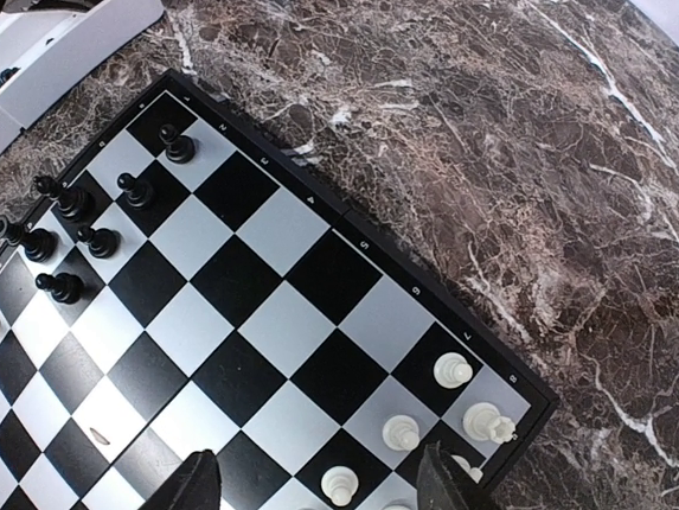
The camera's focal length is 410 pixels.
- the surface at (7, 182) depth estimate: 21.0 centimetres
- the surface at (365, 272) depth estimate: 18.4 centimetres
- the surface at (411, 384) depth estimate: 17.2 centimetres
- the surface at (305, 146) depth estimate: 21.7 centimetres
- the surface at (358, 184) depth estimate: 21.2 centimetres
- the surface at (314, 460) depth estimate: 16.3 centimetres
